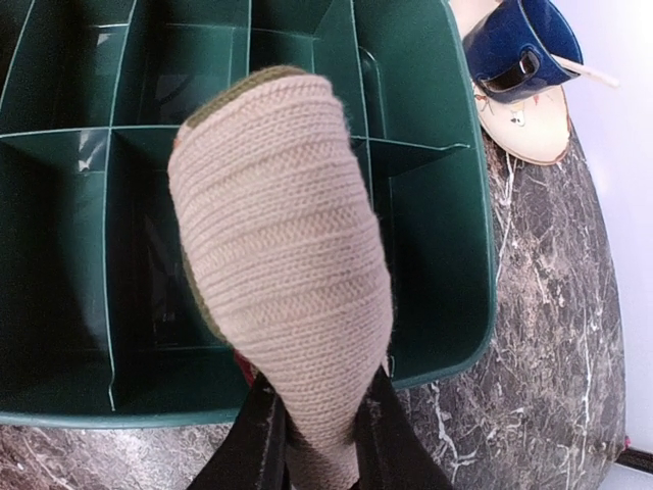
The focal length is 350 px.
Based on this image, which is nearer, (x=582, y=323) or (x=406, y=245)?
(x=406, y=245)

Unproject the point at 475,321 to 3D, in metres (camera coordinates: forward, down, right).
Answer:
(0.167, 0.039, 0.083)

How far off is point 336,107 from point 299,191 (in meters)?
0.02

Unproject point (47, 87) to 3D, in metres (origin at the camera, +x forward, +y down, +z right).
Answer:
(0.156, -0.097, -0.165)

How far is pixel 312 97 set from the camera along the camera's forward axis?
63 mm

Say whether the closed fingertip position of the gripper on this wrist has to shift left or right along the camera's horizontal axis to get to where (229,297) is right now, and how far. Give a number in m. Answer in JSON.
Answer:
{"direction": "left", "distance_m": 0.018}

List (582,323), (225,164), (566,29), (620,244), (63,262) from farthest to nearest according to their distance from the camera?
1. (620,244)
2. (582,323)
3. (566,29)
4. (63,262)
5. (225,164)

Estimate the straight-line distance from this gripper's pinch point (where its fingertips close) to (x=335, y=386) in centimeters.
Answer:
1.8

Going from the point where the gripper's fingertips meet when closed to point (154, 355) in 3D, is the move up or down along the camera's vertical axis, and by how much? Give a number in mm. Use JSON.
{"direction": "down", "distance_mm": 32}

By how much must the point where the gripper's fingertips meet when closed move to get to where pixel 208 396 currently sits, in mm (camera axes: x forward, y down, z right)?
(46, 30, -44)

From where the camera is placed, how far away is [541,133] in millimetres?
299

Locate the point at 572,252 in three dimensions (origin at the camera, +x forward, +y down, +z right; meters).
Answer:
(0.335, 0.008, 0.301)

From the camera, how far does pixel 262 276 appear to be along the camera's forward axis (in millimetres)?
63

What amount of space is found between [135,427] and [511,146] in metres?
0.33

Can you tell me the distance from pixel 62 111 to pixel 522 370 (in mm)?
438

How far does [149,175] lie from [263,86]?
0.15m

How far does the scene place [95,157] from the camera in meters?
0.15

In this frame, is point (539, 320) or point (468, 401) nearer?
point (468, 401)

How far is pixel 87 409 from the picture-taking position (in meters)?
0.10

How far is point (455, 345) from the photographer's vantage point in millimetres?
167

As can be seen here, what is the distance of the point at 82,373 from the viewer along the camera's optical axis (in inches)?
5.46

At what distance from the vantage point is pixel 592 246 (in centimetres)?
35.5

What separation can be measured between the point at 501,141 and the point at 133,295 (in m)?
0.30

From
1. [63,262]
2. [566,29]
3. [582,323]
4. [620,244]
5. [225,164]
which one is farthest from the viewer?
[620,244]

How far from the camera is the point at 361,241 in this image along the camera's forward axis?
0.218 ft

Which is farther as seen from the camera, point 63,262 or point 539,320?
point 539,320

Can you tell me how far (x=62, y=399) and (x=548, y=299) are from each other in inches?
15.77
